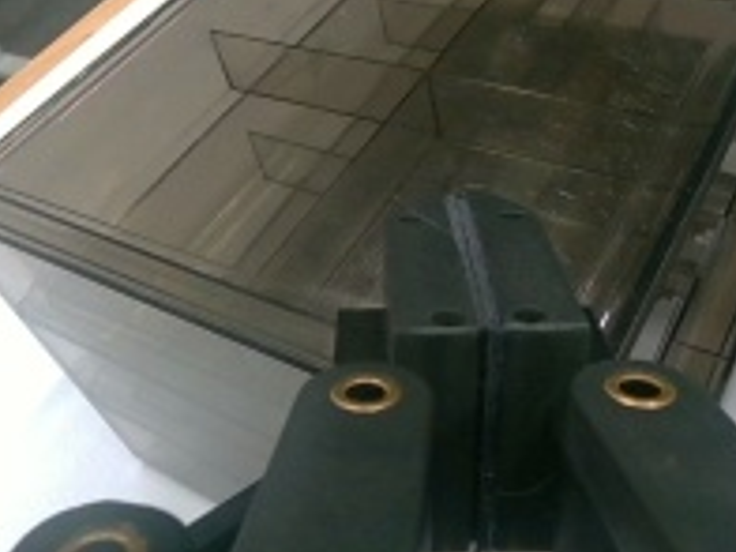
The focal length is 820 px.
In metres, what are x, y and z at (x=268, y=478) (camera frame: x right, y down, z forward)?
(-0.008, 0.016, 0.065)

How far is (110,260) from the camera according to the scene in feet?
0.457

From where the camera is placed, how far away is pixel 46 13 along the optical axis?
6.882 ft

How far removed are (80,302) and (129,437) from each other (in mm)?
76

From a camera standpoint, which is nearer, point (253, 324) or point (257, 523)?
point (257, 523)

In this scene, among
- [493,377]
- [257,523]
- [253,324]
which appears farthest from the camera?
[253,324]

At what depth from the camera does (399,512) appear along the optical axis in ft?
0.198

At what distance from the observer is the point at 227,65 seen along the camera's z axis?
21.2 centimetres

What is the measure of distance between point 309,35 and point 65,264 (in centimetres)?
12.4

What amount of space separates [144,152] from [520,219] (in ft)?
0.385

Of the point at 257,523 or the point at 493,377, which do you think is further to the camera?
the point at 493,377

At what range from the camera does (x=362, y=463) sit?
66 millimetres

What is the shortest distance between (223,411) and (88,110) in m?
0.075

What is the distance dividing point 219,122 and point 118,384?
0.238 ft

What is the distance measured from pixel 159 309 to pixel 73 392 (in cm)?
14.3

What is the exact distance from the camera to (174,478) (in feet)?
0.738

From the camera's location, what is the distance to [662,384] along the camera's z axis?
0.247ft

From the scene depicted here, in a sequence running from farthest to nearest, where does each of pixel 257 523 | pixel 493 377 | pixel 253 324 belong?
1. pixel 253 324
2. pixel 493 377
3. pixel 257 523

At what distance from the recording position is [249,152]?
218 mm

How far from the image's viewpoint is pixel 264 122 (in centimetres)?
21.9

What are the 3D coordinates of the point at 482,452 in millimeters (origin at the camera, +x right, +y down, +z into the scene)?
(12, 19, 87)

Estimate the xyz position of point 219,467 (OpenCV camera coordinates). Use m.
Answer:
(-0.034, 0.044, 0.189)
